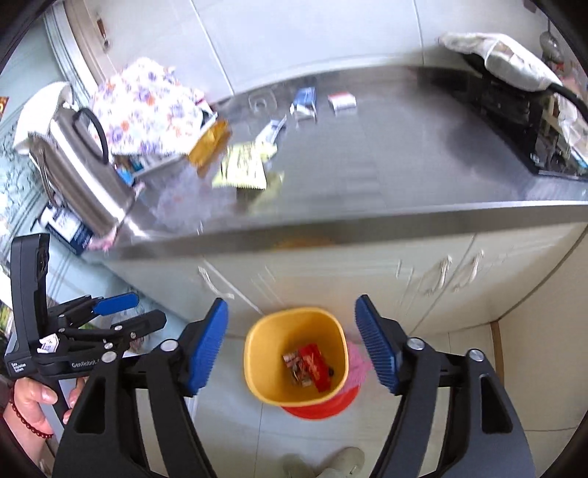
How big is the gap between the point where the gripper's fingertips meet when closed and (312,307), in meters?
0.379

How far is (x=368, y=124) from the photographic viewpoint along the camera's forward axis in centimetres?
33.1

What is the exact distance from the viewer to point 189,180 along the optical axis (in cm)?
38.2

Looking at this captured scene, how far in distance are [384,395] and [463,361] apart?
33.38 inches

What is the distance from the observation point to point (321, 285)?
396 millimetres

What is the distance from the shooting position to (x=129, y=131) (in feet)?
1.443

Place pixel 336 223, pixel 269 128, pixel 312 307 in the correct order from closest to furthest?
pixel 336 223, pixel 269 128, pixel 312 307

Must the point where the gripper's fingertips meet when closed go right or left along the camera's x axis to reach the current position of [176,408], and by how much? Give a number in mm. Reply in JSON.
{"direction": "left", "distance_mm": 33}

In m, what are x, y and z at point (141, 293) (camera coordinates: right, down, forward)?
(-0.593, 0.201, 0.719)

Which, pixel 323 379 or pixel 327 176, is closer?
pixel 327 176

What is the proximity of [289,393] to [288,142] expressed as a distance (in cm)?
58.7

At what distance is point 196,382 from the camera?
0.204ft

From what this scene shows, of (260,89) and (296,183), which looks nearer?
(296,183)

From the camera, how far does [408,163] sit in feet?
0.815

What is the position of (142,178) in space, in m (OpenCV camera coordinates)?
(-0.425, -0.180, 0.513)

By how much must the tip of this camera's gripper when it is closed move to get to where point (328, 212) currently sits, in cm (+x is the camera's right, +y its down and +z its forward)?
(3.6, -6.8, 10.6)

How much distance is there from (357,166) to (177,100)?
520mm

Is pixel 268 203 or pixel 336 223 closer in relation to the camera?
pixel 336 223

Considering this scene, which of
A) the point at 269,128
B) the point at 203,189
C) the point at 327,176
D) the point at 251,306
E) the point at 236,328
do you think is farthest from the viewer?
the point at 236,328

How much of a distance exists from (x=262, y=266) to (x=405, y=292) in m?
0.270

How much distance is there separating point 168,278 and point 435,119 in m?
0.649

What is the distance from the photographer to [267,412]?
73.7 centimetres

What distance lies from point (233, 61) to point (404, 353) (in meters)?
0.734

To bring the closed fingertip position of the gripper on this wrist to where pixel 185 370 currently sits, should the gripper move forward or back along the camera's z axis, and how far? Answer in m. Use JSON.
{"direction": "back", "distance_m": 0.066}

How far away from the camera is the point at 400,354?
0.218 ft

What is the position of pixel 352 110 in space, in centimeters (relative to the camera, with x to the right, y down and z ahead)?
(11.7, -26.2, 38.3)

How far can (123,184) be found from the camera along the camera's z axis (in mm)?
411
